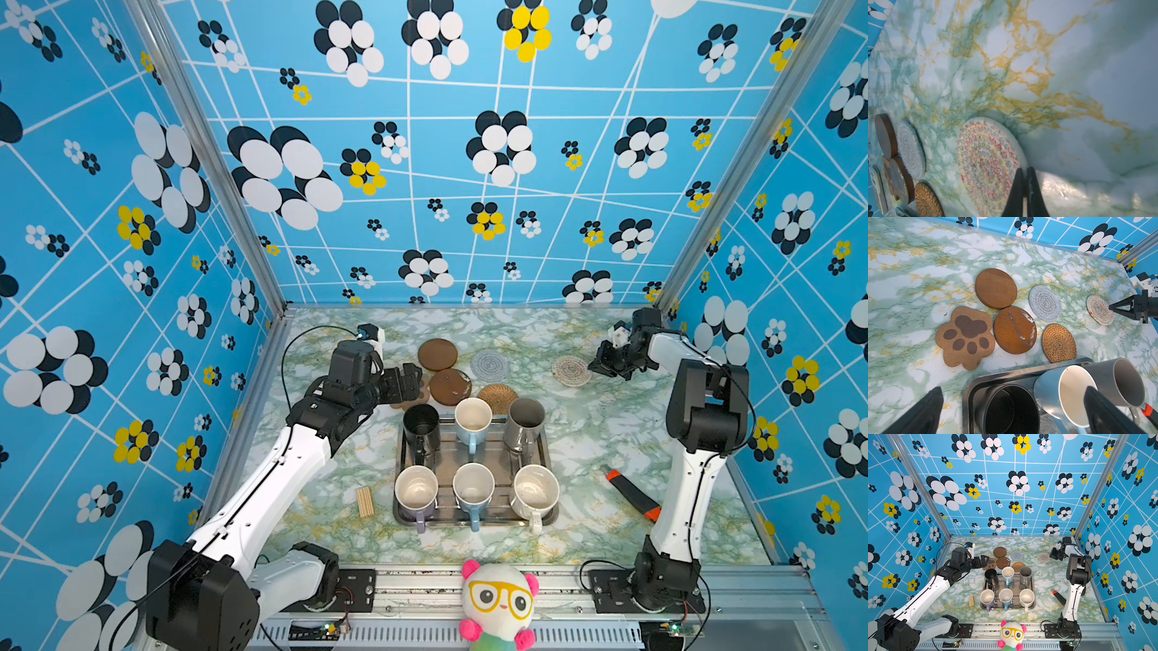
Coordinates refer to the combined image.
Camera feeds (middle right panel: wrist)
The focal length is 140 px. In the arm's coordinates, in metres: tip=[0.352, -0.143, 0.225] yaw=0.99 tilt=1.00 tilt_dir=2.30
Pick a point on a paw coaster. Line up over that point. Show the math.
Paw coaster: at (964, 337)
Where the gripper would land: (970, 393)
Gap right in the image: about -0.022 m
Gap up in the image: about 0.096 m
Image right, in the arm's axes = (cos(yaw), sin(yaw)) = (cos(0.99), sin(0.99)) = (0.549, 0.836)
Image up, in the arm's axes = (-sin(yaw), cos(yaw)) = (-0.836, 0.549)
Move = gap right * image right + gap up * image up = -0.022 * (0.549, 0.836) + 0.096 * (-0.836, 0.549) = (-0.092, 0.034) m
Goal = tip + move = (0.352, -0.143) + (-0.092, 0.034) = (0.260, -0.109) m
Distance to move = sqrt((-0.092)^2 + 0.034^2) = 0.098 m
Lined up to begin with (within 0.02 m)? 0.098 >= 0.02, so no
